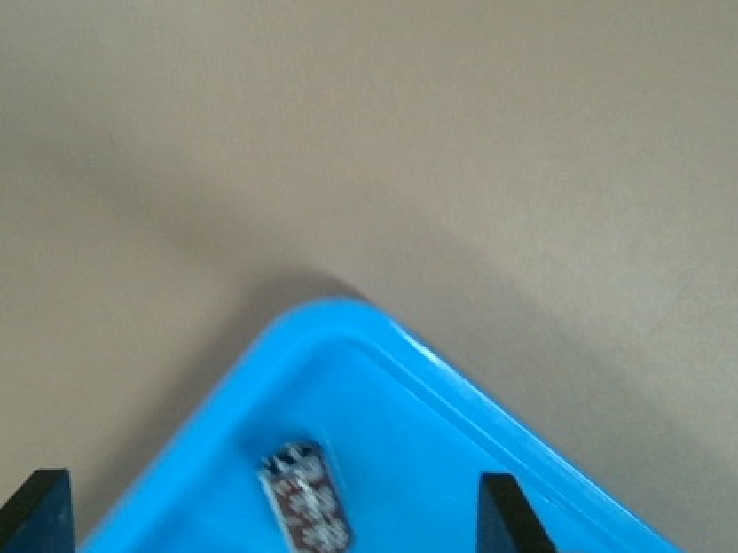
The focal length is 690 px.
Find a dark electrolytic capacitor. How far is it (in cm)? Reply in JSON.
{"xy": [298, 482], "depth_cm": 28.4}
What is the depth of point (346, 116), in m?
0.291
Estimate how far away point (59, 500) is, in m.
0.144
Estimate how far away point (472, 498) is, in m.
0.314
